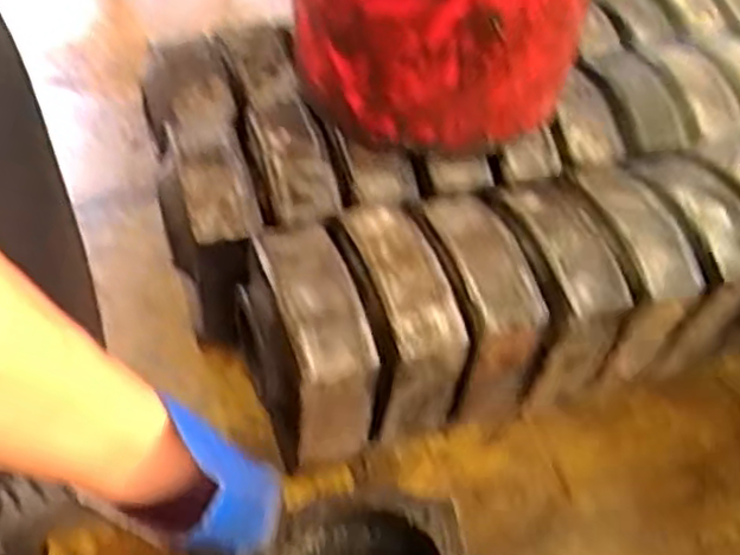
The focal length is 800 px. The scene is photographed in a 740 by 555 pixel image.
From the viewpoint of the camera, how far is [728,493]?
29.46 inches

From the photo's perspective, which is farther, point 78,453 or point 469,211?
point 469,211

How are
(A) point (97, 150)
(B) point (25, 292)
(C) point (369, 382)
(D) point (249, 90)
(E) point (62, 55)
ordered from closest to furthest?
(B) point (25, 292)
(C) point (369, 382)
(D) point (249, 90)
(A) point (97, 150)
(E) point (62, 55)

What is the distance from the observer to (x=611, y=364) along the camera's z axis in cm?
78.3

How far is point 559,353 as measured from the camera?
708 mm

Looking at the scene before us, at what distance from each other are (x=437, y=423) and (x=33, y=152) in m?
0.442

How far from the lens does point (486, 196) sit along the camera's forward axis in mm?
734

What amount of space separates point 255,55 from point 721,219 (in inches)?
19.70

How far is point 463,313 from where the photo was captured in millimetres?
639

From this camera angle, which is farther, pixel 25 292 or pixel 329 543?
pixel 329 543

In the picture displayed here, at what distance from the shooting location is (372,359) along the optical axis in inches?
24.02

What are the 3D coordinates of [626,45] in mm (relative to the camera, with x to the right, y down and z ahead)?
(301, -272, 940)

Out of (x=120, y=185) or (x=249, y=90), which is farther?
(x=120, y=185)

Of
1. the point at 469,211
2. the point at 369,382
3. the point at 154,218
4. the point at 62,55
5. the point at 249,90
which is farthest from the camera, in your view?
the point at 62,55

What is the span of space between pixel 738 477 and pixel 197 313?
0.547 metres

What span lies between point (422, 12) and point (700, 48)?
480 millimetres

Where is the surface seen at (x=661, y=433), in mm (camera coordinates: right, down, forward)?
(283, 152, 780)

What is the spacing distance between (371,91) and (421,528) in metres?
0.365

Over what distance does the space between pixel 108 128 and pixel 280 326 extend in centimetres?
56.3

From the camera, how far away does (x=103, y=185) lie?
100.9 centimetres

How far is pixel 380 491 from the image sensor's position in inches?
24.63

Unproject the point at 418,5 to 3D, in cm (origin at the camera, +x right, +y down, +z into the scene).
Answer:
(3.6, -20.6, 60.6)

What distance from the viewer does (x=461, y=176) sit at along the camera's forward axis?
0.747m
